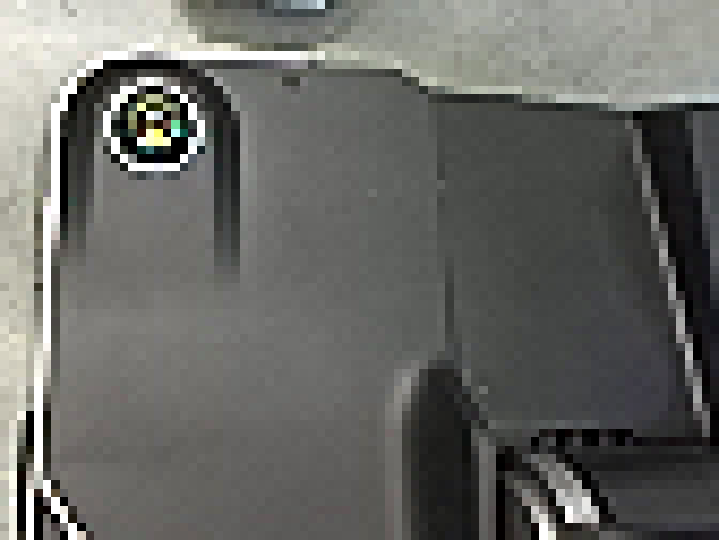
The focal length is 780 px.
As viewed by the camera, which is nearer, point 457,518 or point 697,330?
point 457,518

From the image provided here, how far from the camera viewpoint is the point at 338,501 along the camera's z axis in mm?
419

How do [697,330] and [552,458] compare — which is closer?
[552,458]

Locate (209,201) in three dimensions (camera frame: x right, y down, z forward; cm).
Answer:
(-8.7, -3.9, 45.1)

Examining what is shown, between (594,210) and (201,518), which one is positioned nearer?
(201,518)

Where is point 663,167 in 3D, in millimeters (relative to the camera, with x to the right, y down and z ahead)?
(221, -74, 571)

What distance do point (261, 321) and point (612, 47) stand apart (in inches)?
25.37

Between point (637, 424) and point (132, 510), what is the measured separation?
0.323 metres

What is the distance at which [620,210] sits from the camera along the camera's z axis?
57.1 cm

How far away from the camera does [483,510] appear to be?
0.396m

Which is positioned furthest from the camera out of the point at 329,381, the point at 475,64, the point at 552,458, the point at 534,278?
the point at 475,64

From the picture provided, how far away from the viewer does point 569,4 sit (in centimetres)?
89.5

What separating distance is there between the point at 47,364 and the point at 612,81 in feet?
2.353

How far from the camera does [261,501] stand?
41.3 centimetres

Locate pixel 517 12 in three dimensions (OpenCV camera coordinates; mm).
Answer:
(175, -284, 872)

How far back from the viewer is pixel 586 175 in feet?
1.888

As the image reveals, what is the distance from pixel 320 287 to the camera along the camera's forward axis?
0.454 metres

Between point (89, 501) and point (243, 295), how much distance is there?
0.137 m

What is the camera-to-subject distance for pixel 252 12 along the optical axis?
0.775 metres

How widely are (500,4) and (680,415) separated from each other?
524 mm

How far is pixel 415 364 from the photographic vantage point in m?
0.450

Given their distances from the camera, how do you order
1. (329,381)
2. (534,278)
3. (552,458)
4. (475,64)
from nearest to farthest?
(552,458), (329,381), (534,278), (475,64)

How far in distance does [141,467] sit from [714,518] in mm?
291
